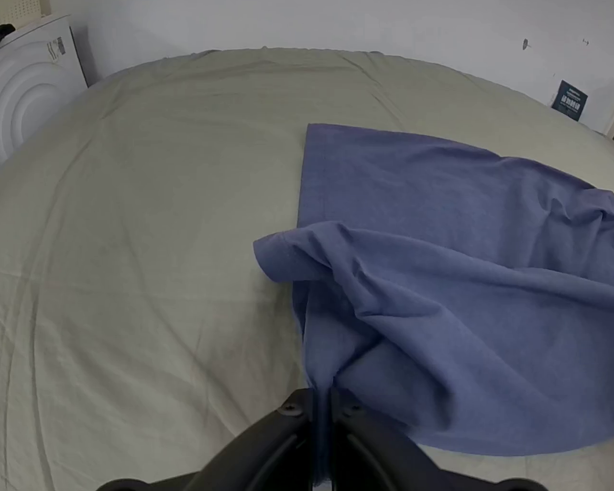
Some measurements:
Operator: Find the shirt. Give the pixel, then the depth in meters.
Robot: (481,303), 0.155 m
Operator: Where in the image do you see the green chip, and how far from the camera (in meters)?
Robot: No green chip visible.
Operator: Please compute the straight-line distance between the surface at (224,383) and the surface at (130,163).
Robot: 0.268 m.
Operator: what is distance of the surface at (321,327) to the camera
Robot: 0.145 m.
